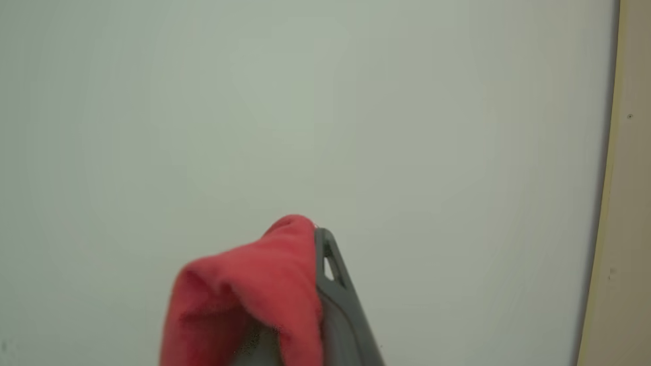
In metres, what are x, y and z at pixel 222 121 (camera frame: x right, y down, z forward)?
(-0.139, -0.081, 0.432)

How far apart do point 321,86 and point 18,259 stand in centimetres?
45.2

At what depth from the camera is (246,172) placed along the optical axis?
44.9 centimetres

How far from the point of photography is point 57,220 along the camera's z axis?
0.341 meters

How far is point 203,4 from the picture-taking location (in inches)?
16.14

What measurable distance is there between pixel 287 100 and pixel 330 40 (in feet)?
0.387

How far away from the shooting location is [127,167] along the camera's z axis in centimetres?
37.4

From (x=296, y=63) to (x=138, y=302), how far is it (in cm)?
39.7

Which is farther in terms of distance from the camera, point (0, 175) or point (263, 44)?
point (263, 44)

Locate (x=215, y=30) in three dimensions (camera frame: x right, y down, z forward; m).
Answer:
(-0.141, -0.193, 0.419)

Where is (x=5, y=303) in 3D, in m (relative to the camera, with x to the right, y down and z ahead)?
(-0.357, 0.132, 0.316)

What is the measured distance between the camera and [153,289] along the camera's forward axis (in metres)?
0.385

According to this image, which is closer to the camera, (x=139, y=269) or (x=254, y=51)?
(x=139, y=269)

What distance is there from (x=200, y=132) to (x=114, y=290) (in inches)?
8.83

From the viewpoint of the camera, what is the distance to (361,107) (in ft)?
1.793

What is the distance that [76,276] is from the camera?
1.143 ft

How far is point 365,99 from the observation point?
0.548 metres

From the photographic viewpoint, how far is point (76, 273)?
348 mm

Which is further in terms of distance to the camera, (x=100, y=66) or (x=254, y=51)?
(x=254, y=51)

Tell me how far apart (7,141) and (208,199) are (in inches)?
8.63

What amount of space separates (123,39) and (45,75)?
3.63 inches
